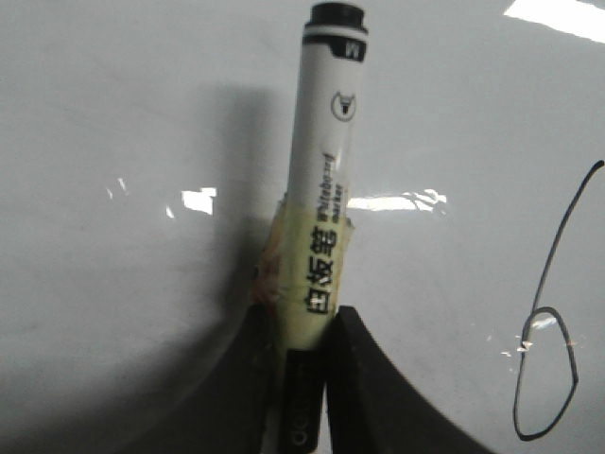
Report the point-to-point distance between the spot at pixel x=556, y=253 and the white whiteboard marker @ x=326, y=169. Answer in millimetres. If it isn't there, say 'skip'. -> 144 mm
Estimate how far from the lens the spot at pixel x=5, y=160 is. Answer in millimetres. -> 112 mm
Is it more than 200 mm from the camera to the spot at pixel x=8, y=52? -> no
